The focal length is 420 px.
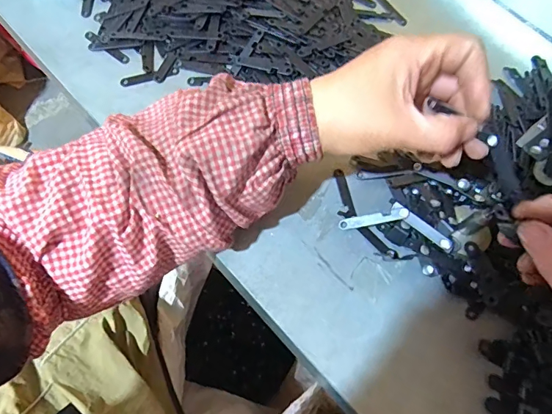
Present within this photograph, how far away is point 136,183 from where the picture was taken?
0.26 m

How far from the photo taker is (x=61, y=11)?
392 mm

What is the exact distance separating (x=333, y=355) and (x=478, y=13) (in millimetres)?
375

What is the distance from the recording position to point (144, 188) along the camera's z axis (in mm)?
260

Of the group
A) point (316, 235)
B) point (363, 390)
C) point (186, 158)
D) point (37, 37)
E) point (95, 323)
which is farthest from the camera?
point (95, 323)

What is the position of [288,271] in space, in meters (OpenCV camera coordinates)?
(0.009, 0.049, 0.317)

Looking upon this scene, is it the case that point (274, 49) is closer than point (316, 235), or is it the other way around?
point (316, 235)

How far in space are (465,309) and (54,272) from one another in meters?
0.29

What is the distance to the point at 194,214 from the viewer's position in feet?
0.84

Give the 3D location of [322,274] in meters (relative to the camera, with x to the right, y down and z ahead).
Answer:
(0.035, 0.051, 0.320)

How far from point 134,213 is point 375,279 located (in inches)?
7.19

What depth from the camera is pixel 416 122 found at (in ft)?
0.81

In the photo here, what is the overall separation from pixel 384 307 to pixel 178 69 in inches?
10.62

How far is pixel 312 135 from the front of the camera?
0.863 ft

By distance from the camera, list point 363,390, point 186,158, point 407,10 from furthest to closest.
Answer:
1. point 407,10
2. point 363,390
3. point 186,158

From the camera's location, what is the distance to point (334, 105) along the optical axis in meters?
0.26

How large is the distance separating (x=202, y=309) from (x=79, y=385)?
1.655 ft

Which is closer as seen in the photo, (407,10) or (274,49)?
(274,49)

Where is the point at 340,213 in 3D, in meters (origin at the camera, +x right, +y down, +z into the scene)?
(0.051, 0.006, 0.338)

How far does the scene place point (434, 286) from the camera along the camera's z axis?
1.064 ft

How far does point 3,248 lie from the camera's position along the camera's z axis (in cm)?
24.0

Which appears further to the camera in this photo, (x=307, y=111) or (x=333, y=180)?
(x=333, y=180)
